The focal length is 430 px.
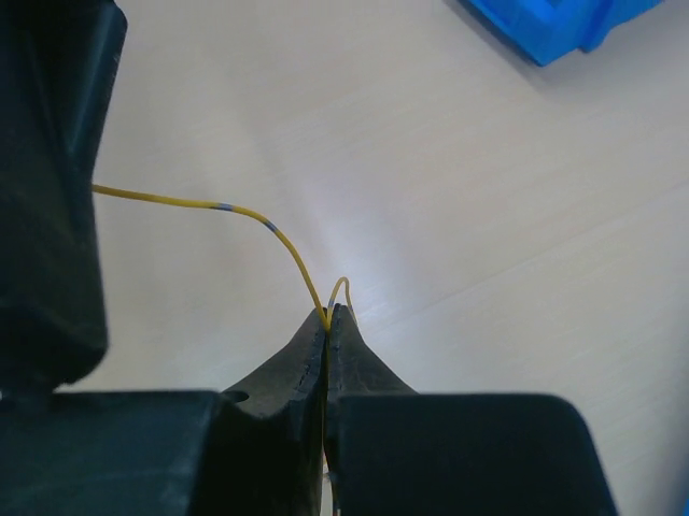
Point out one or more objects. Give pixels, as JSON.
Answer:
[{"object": "thin yellow cable", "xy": [269, 225]}]

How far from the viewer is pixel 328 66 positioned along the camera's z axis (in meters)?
0.397

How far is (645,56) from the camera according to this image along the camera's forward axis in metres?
0.365

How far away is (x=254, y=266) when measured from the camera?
12.87 inches

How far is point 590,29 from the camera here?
335 millimetres

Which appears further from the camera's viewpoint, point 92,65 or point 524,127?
point 524,127

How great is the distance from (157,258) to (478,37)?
1.137ft

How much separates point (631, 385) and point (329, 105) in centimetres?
31.4

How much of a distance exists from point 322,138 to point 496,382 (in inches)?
9.35

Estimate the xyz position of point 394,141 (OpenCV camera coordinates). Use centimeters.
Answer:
(4.0, -10.0, 35.7)

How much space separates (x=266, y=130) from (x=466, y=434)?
37.5 centimetres

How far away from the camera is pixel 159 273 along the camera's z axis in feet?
1.092

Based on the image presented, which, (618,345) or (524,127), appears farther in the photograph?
(524,127)

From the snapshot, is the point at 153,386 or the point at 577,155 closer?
the point at 153,386

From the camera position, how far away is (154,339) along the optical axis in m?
0.313

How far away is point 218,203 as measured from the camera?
0.349 m

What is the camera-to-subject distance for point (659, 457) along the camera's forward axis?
0.252 meters

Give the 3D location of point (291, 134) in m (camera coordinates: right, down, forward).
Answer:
(-0.048, -0.110, 0.371)
